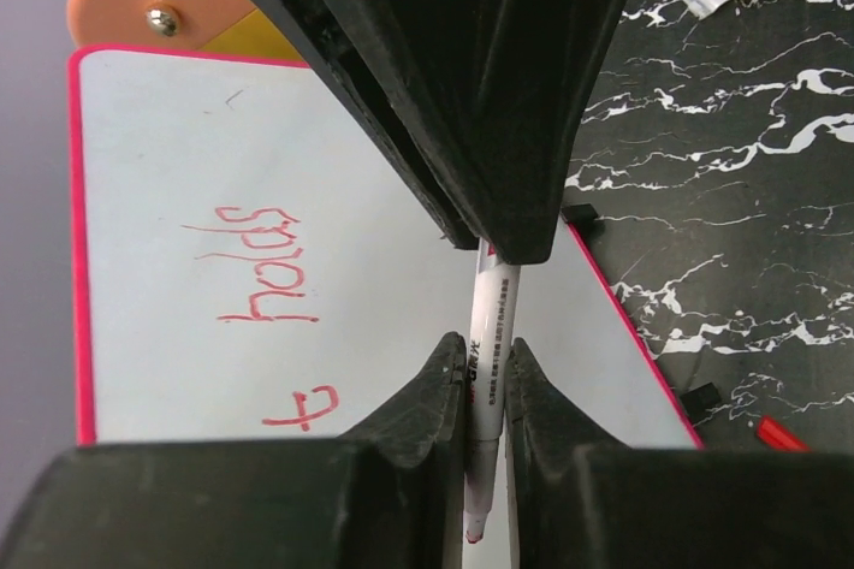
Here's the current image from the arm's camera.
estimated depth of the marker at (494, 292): 11.9 cm
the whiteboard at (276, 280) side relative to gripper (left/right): left
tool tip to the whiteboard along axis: 9.4 cm
